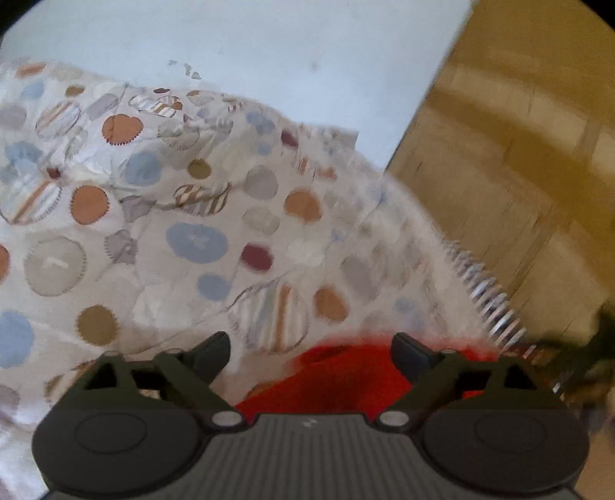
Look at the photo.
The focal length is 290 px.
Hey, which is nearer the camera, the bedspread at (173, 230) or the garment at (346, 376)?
The garment
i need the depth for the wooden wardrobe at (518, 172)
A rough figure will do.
782 mm
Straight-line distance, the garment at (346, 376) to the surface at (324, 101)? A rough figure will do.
1264 mm
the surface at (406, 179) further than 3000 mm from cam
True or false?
False
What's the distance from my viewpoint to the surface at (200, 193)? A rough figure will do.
343 mm
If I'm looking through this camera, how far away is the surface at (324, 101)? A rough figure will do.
1162 mm
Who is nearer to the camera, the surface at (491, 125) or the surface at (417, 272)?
The surface at (417, 272)
